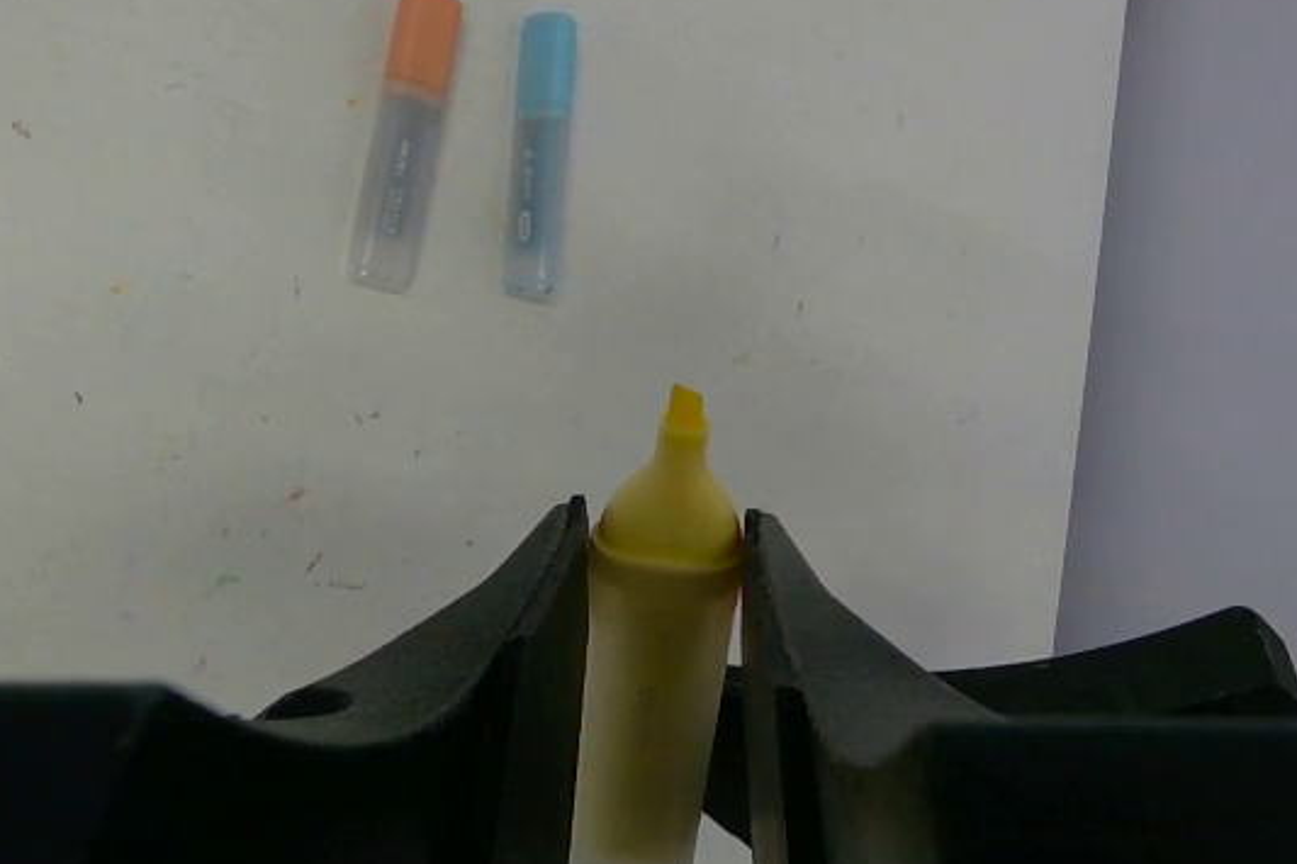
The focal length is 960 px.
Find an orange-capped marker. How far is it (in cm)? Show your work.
Location: (402, 132)
Opposite edges: (374, 131), (438, 143)
Apparent span = √((438 − 374)² + (143 − 131)²) = 65 px
Real span ≈ 2.4 cm
Depth = focal length × real span / apparent span = 960 × 2.4 / 65 = 35.4 cm
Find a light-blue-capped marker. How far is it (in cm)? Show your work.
Location: (538, 152)
Opposite edges: (530, 300), (551, 14)
Apparent span = √((551 − 530)² + (300 − 14)²) = 287 px
Real span ≈ 11.9 cm
Depth = focal length × real span / apparent span = 960 × 11.9 / 287 = 39.8 cm
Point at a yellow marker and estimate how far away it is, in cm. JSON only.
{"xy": [648, 716], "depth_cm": 15.1}
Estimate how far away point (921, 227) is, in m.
0.553
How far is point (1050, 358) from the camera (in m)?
0.632
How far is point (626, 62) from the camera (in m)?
0.434
